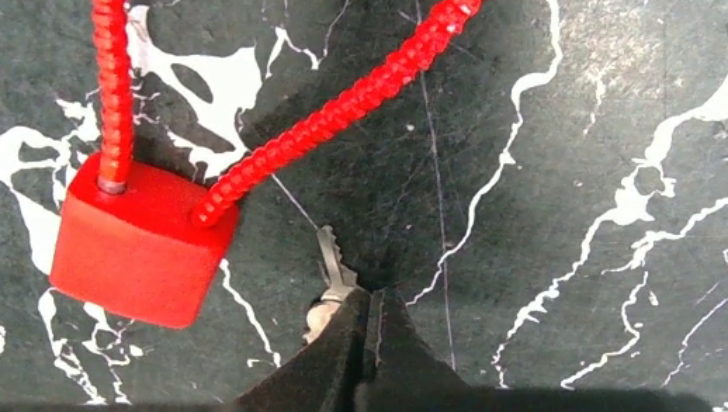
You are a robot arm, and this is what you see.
From the lens, the small silvery key at (330,284) is about 15.3cm away.
The photo places point (557,277) at a depth of 14.1cm.
Between the red lock at (141,245) and point (83,367), the more distant from the lens is point (83,367).
In this photo, of point (463,17) and point (526,304), the more distant one is point (526,304).
In this image, the depth of point (606,253) is roughly 13.5cm.
The actual distance between the red lock at (141,245) and the small silvery key at (330,284) is close to 4.7cm.
Along the camera's viewing axis, point (139,236) is 12.6cm out.
